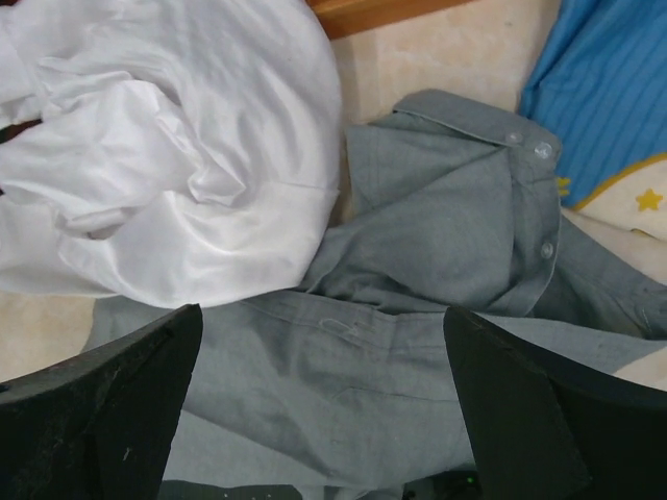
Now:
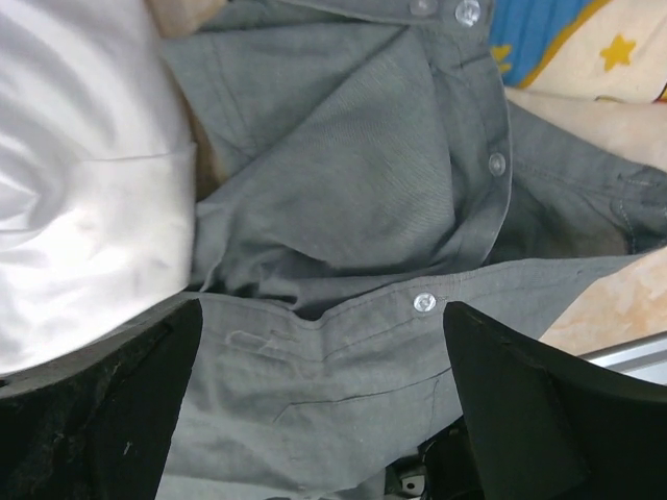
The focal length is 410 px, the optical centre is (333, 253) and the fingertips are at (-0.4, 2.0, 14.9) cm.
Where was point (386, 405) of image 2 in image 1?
[423, 411]
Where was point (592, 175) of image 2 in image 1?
[623, 284]
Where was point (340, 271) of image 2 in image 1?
[417, 295]
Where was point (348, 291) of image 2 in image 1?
[419, 308]
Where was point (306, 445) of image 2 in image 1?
[350, 430]
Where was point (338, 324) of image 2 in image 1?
[406, 327]
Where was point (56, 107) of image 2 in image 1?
[273, 144]
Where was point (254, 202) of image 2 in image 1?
[368, 237]
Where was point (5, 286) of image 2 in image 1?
[185, 246]
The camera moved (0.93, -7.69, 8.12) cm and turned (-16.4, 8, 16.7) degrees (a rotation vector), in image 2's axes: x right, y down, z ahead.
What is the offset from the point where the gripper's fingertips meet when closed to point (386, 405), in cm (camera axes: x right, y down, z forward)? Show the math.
In image 1: (423, 411)
Lens distortion: small
Corrected for the turn = (423, 411) rotated by (16.4, -8, -16.7) degrees = (383, 264)
Disparity in y = 264 − 405 = -141 px
Pixels from centre = 264 − 253 = 11 px
Depth = (focal length × move down − pixels from centre × move ahead) ÷ disparity = (410 × (-7.69) − 11 × 8.12) ÷ (-141) = (-3152.9 − 89.32) ÷ (-141) = -3242.22 ÷ (-141) = 23.0 cm
Right of the camera = (x − centre x) × depth ÷ focal length = (386 − 333) × 23.0 ÷ 410 = 3.0 cm
Down from the camera = (y − centre y) × depth ÷ focal length = (405 − 253) × 23.0 ÷ 410 = 8.5 cm
From the fingertips = (right, down, depth) − fingertips = (3.0, 8.5, 23.0) − (-0.4, 2.0, 14.9) = (3.4, 6.5, 8.1) cm
Between the fingers? no
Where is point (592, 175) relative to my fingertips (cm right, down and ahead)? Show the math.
In image 1: (623, 284)
Lens distortion: small
Corrected for the turn = (623, 284) rotated by (16.4, -8, -16.7) degrees = (536, 95)
Disparity in y = 95 − 175 = -80 px
Pixels from centre = 95 − 253 = -158 px
Depth = (focal length × move down − pixels from centre × move ahead) ÷ disparity = (410 × (-7.69) − (-158) × 8.12) ÷ (-80) = (-3152.9 − (-1282.96)) ÷ (-80) = -1869.94 ÷ (-80) = 23.4 cm
Right of the camera ≈ 15.0 cm
Down from the camera ≈ -4.5 cm
From the fingertips = (right, down, depth) − fingertips = (15.0, -4.5, 23.4) − (-0.4, 2.0, 14.9) = (15.4, -6.5, 8.5) cm
Between the fingers? no
